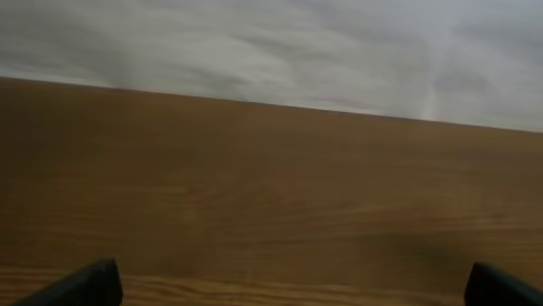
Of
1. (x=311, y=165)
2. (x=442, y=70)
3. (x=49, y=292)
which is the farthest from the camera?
(x=442, y=70)

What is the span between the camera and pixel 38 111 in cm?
54.3

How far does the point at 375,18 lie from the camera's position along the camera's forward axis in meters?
0.562

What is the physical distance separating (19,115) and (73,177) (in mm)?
193

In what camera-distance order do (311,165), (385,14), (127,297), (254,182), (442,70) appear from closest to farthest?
(127,297)
(254,182)
(311,165)
(385,14)
(442,70)

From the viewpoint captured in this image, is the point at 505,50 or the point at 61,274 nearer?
the point at 61,274

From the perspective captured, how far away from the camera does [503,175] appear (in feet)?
1.634

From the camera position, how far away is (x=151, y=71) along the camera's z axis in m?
0.625

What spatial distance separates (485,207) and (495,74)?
11.38 inches

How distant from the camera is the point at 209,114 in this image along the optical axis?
0.584m

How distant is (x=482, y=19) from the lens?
551mm

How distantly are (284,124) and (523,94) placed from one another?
16.99 inches

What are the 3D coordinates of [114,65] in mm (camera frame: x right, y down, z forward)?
(-265, -148, 622)

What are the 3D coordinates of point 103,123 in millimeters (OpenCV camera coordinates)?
(-240, -42, 528)

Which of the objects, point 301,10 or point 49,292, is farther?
point 301,10

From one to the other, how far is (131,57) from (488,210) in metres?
0.583

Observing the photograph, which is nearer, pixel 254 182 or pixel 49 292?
pixel 49 292

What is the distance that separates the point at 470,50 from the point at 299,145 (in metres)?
0.335

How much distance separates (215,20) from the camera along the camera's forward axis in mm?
577

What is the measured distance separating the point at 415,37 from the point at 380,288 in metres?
0.426

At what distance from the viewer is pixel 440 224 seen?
1.300 ft

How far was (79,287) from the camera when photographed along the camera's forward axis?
0.280ft

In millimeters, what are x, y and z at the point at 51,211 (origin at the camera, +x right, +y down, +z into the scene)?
(-219, 58, 368)
